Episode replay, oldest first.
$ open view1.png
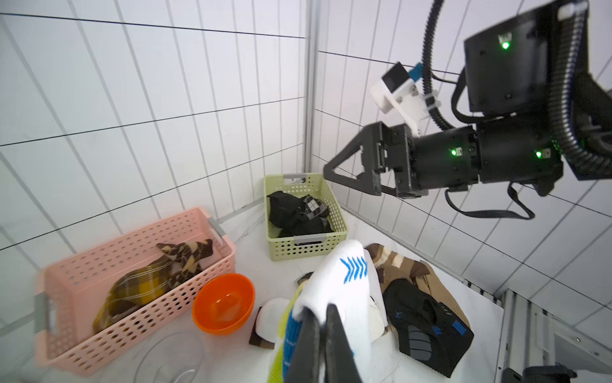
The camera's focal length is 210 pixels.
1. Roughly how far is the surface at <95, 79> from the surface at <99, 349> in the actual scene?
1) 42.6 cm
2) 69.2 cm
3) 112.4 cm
1) 42.6 cm
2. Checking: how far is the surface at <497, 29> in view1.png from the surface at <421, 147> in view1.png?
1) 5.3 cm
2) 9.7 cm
2) 9.7 cm
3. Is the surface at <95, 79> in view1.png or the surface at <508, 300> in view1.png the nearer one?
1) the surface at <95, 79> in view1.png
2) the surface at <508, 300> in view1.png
1) the surface at <95, 79> in view1.png
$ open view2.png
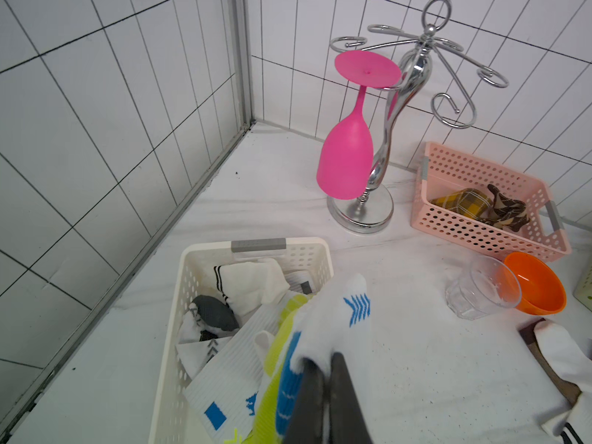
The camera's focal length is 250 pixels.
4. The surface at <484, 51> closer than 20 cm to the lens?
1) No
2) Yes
1) No
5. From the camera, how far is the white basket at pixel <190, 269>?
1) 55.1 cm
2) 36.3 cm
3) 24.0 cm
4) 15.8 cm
2) 36.3 cm
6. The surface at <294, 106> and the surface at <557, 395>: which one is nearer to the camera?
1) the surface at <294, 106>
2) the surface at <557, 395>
2) the surface at <557, 395>
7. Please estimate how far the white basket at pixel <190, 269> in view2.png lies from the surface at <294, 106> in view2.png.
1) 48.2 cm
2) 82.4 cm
1) 48.2 cm
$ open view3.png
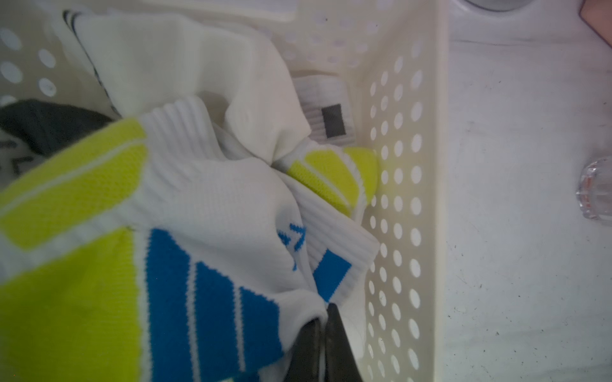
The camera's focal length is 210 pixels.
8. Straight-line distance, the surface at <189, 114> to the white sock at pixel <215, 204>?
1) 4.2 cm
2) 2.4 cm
1) 4.2 cm
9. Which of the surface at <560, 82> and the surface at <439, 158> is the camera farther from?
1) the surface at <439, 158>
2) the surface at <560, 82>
2) the surface at <560, 82>
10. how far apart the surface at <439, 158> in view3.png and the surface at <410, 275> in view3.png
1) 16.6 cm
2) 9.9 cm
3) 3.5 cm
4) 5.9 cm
4) 5.9 cm
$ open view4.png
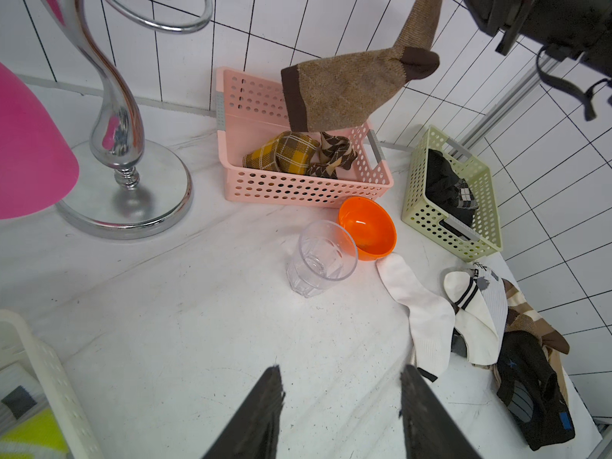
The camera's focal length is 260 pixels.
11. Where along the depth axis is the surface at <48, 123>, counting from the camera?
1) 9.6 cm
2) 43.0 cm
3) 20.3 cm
3) 20.3 cm
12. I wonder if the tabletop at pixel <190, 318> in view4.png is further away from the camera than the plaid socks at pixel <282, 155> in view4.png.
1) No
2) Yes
1) No
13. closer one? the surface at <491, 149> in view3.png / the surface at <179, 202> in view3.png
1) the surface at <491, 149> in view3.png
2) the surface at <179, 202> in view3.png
2) the surface at <179, 202> in view3.png
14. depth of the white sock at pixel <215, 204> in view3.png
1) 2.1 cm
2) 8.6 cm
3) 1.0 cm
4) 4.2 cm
2) 8.6 cm
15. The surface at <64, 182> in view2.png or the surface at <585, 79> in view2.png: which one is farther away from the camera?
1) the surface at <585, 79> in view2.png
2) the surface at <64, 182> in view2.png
1) the surface at <585, 79> in view2.png
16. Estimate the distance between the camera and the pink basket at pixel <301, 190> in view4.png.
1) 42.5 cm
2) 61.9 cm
1) 42.5 cm
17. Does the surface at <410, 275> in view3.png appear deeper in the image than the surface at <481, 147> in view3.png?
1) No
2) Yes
1) No
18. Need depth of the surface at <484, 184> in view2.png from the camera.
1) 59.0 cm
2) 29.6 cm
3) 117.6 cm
1) 59.0 cm
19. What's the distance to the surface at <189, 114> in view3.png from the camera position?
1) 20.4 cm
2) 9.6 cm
2) 9.6 cm
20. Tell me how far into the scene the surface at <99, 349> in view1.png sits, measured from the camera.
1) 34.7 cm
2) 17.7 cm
1) 34.7 cm
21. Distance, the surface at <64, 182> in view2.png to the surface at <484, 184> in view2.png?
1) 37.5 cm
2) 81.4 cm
2) 81.4 cm
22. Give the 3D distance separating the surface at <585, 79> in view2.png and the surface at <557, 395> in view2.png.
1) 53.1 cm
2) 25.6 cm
1) 53.1 cm
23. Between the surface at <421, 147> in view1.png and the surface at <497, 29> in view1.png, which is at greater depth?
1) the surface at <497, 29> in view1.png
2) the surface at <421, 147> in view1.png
2) the surface at <421, 147> in view1.png
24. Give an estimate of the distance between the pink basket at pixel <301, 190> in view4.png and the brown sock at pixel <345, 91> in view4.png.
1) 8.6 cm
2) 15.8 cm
2) 15.8 cm
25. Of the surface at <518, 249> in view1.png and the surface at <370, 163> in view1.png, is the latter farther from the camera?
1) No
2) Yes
1) No
